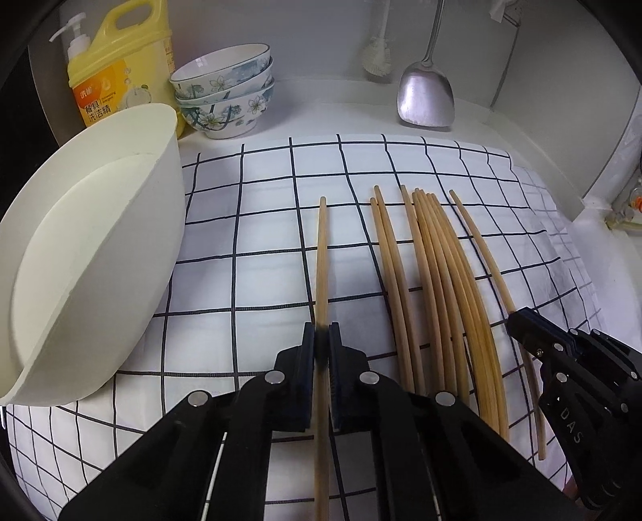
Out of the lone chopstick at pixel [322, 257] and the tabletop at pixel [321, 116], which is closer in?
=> lone chopstick
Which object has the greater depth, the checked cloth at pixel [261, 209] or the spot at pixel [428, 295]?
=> checked cloth at pixel [261, 209]
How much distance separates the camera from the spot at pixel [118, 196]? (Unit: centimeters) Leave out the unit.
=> 15.9
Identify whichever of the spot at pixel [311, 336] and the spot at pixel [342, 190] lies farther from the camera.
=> spot at pixel [342, 190]
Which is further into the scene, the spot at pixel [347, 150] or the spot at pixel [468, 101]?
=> spot at pixel [468, 101]
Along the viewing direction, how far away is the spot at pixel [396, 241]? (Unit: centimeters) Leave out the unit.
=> 17.5
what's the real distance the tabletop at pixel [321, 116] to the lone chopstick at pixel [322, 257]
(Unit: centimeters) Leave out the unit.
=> 22.9
